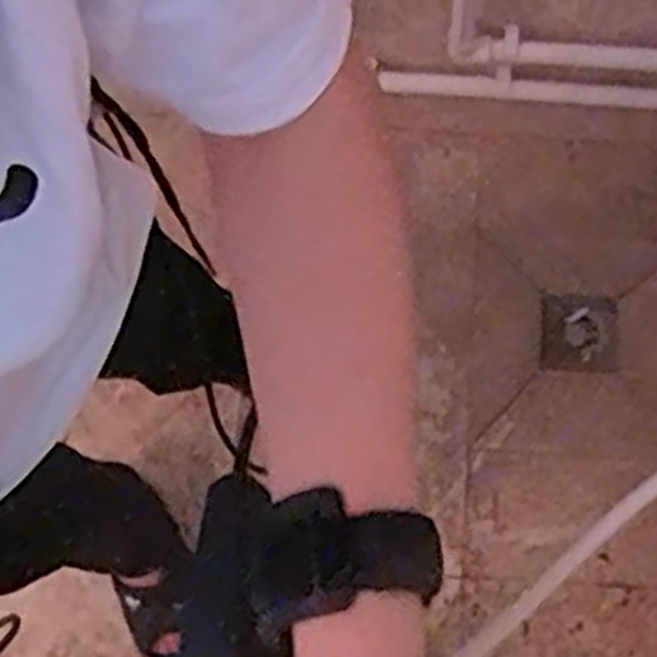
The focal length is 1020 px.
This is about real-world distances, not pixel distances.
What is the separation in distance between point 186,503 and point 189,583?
10.6cm

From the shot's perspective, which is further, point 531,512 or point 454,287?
point 454,287

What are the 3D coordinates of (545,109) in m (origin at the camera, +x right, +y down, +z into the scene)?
(0.311, -0.313, 1.422)

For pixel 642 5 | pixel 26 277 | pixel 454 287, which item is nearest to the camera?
pixel 26 277

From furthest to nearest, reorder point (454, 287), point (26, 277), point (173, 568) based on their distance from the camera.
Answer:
point (454, 287)
point (173, 568)
point (26, 277)

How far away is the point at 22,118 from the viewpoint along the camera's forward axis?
0.259m

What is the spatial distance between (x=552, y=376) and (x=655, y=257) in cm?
22.3

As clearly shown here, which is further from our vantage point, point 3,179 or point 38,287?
point 38,287

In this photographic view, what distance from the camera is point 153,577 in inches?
49.07

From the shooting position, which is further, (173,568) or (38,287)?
(173,568)

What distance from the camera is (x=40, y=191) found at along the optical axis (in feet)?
0.937

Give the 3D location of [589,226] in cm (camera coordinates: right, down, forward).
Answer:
(37.5, -14.6, 143.4)

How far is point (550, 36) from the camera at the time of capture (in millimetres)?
1129

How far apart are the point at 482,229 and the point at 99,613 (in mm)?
742

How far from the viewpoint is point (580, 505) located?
1.314 m

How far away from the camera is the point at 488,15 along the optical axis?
3.639 feet

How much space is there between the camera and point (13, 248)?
30.8 centimetres

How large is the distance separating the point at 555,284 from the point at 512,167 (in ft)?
0.603

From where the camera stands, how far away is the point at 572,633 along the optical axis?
50.70 inches

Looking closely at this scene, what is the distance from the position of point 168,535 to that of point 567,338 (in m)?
0.598

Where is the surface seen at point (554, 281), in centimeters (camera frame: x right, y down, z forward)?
(32.8, -6.8, 144.9)

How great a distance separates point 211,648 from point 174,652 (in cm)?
4.6

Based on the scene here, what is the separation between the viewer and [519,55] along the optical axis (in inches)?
44.96
